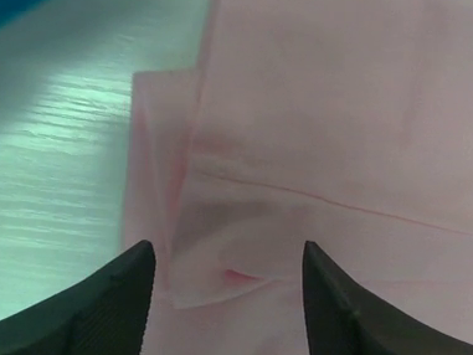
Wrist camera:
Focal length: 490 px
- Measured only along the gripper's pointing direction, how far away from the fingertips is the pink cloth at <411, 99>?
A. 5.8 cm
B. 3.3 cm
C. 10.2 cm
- A
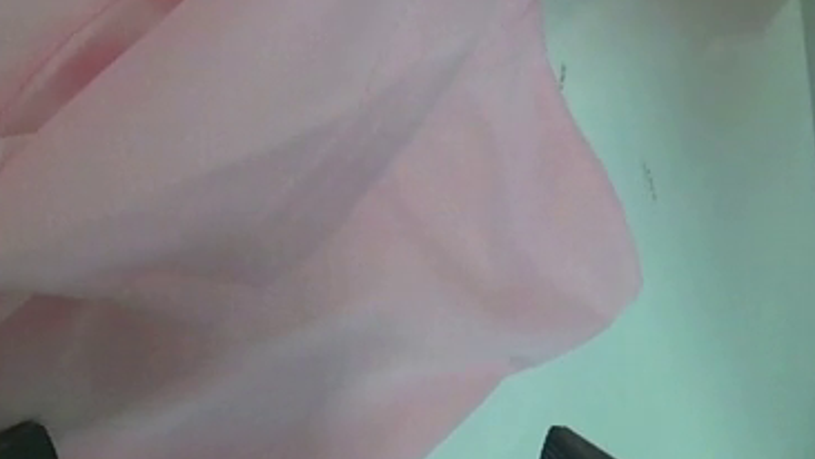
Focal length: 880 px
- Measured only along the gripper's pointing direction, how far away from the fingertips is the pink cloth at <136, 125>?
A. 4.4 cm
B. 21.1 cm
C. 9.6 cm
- A
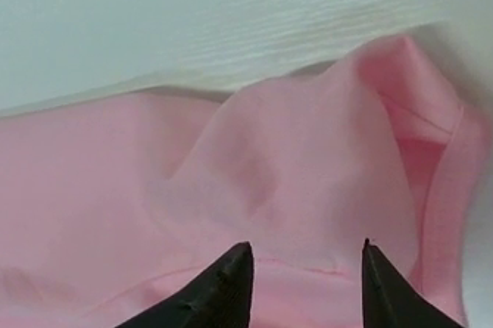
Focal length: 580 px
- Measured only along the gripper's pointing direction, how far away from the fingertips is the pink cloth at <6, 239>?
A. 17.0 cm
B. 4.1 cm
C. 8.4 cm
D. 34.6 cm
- C
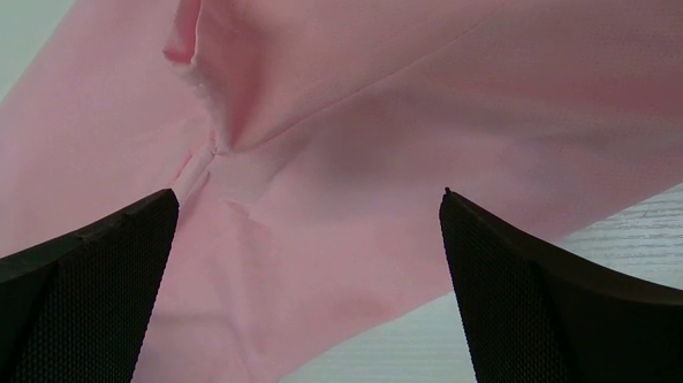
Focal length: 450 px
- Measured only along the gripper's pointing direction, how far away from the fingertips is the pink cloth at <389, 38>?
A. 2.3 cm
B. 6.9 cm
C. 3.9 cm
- B
